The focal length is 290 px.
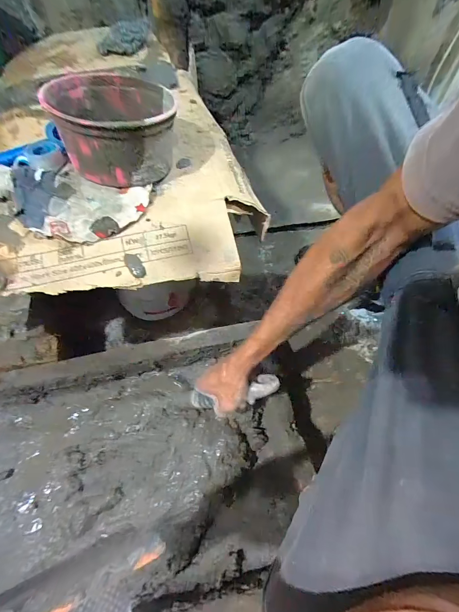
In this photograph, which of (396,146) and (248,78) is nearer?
(396,146)

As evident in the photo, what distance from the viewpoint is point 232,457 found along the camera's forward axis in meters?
0.477

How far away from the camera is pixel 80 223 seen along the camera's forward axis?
0.384 metres

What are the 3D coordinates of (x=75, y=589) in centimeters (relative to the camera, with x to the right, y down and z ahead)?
(-6.7, 12.4, 11.5)

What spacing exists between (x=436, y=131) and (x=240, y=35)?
82.5 centimetres

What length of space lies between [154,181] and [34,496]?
55.9 centimetres

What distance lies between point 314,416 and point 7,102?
2.761 ft

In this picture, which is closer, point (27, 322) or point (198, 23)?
point (27, 322)

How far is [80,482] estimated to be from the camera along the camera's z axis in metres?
0.470

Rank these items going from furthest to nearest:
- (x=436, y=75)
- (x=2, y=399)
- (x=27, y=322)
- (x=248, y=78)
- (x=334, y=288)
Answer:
(x=248, y=78), (x=436, y=75), (x=27, y=322), (x=2, y=399), (x=334, y=288)

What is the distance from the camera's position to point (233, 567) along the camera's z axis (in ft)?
1.379

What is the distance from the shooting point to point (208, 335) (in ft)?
1.894

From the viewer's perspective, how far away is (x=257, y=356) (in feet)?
1.326

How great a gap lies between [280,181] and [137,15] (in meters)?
0.538

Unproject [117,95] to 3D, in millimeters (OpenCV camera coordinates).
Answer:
(-163, -305, 455)

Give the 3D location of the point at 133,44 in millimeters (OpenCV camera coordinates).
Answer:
(-192, -520, 631)

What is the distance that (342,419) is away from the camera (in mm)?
599

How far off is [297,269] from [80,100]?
0.384 m

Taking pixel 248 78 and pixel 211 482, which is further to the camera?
pixel 248 78

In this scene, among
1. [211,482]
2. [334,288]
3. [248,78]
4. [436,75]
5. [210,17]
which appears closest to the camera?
[334,288]

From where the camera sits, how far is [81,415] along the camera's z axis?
22.13 inches

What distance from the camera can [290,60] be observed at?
0.908m

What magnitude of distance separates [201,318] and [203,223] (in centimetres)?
36.8
